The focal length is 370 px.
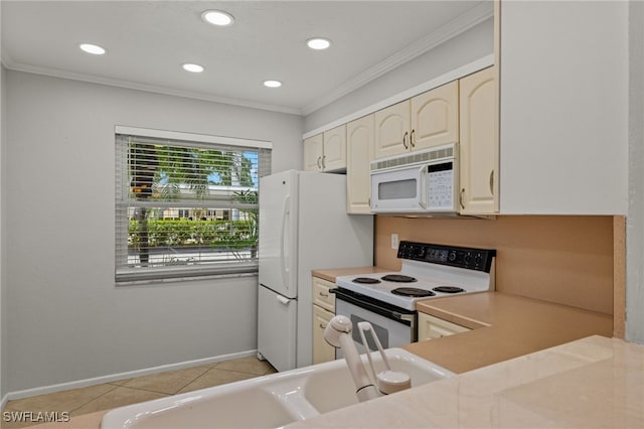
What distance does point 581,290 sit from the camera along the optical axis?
6.00 ft

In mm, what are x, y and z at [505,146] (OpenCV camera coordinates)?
(514, -190, 1036)

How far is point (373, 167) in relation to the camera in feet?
8.96

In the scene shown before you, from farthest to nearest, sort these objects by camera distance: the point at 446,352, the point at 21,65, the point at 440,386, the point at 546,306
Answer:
the point at 21,65 → the point at 546,306 → the point at 446,352 → the point at 440,386

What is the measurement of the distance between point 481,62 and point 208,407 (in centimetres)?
200

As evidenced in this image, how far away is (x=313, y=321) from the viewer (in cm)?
292

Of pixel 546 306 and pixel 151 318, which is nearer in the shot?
pixel 546 306

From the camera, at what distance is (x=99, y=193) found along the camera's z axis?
9.68 ft

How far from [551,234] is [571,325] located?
1.93ft

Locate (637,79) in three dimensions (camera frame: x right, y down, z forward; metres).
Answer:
(0.65, -0.28, 0.76)

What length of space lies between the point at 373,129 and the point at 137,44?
5.55 feet

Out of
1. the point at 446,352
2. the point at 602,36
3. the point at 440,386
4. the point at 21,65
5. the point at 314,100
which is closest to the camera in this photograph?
the point at 440,386

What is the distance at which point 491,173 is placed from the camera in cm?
193

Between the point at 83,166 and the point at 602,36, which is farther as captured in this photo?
the point at 83,166

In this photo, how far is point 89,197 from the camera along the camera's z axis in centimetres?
292

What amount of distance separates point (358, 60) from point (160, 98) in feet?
5.72

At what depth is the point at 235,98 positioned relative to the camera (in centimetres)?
345

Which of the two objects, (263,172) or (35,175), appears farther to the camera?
(263,172)

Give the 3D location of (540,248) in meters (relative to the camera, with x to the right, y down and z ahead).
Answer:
(1.18, 0.18, 2.00)

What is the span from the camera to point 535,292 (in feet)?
6.63

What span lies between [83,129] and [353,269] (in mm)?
2411

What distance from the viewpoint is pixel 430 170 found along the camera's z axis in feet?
7.39

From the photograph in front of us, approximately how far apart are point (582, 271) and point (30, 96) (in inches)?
147
